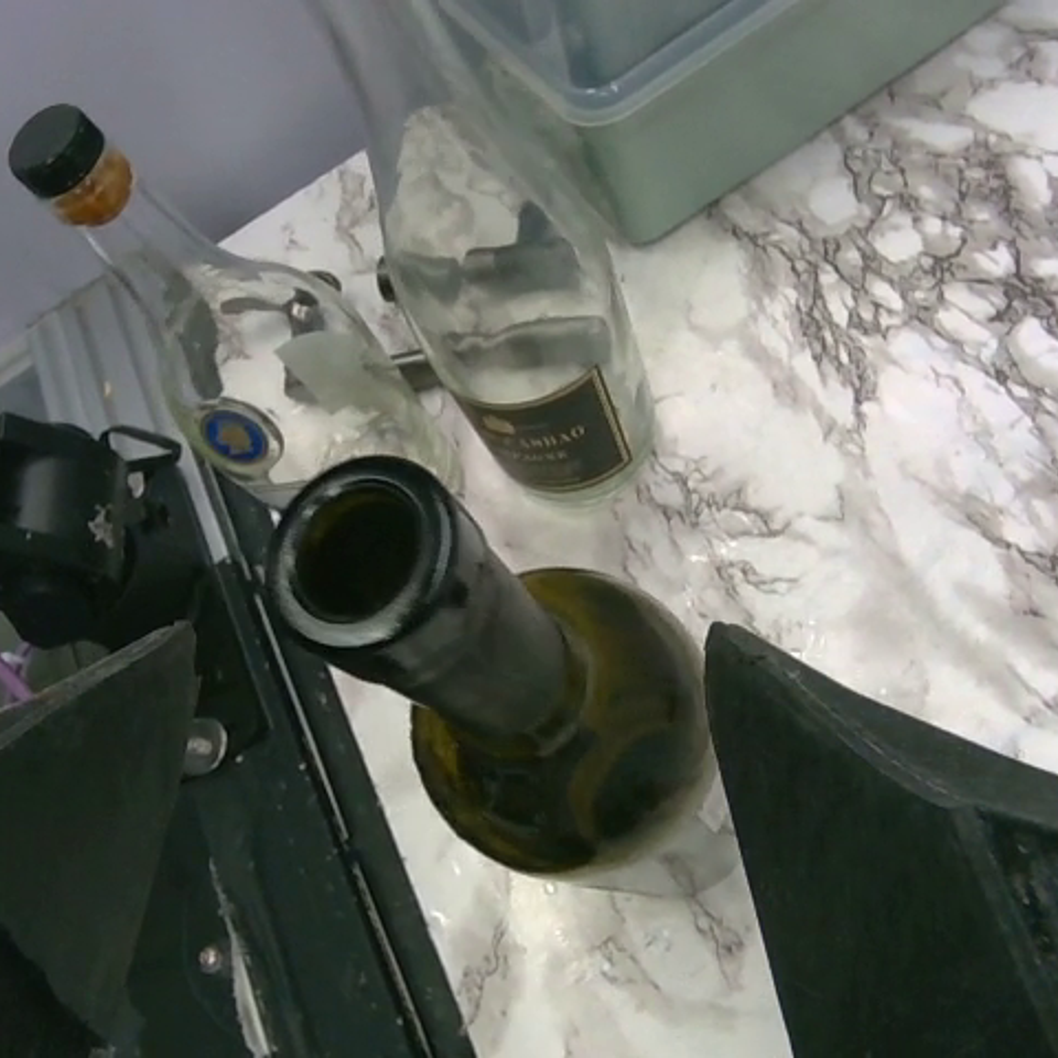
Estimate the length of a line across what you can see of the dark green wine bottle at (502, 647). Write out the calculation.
True span ≈ 5.8 cm
Endpoints: (426, 783), (546, 570)
Apparent span = √((546 − 426)² + (783 − 570)²) = 244 px
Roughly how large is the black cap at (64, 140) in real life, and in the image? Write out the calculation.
True span ≈ 2.8 cm
Endpoints: (22, 183), (88, 118)
Apparent span = √((88 − 22)² + (183 − 118)²) = 93 px
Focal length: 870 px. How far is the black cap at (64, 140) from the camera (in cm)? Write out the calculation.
Depth = focal length × true span ÷ apparent span = 870 × 2.8 ÷ 93 = 26.2 cm
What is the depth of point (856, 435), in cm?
40.0
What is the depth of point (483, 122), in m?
0.268
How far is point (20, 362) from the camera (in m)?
0.621
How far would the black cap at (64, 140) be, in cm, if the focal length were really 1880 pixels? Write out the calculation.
Depth = focal length × true span ÷ apparent span = 1880 × 2.8 ÷ 93 = 56.6 cm
